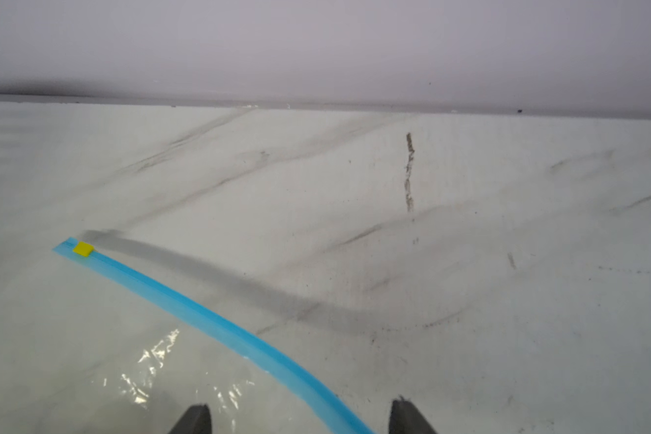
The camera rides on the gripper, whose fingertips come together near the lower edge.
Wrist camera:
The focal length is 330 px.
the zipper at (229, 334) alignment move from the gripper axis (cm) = left 4.1; down 6.3
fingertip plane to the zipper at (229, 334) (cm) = 10.0
